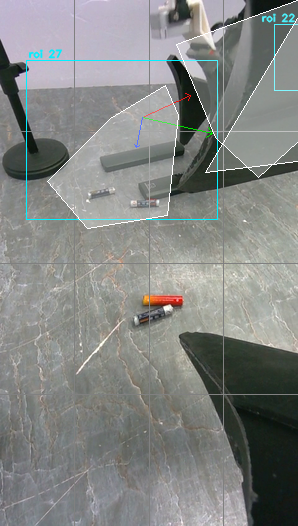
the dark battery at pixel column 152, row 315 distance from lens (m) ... 0.276
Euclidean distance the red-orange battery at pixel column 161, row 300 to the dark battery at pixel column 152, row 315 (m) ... 0.021
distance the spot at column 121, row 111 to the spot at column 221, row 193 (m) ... 0.362
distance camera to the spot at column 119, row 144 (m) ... 0.517
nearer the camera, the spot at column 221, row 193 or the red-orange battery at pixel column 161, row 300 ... red-orange battery at pixel column 161, row 300
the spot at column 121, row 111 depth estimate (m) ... 0.618
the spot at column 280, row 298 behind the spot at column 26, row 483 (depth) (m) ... 0.096
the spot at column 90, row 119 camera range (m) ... 0.596
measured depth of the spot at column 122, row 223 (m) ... 0.377
